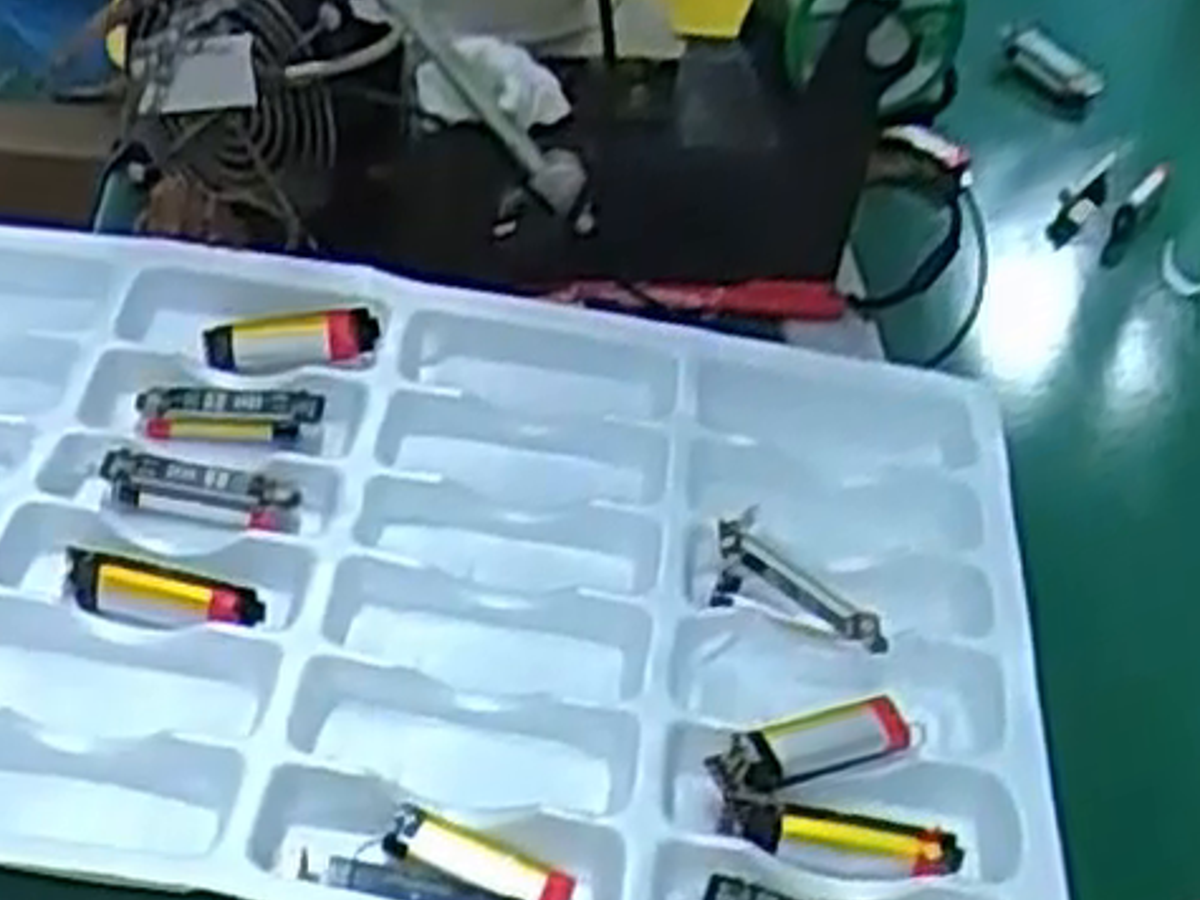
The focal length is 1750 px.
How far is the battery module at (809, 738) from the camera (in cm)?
52.7
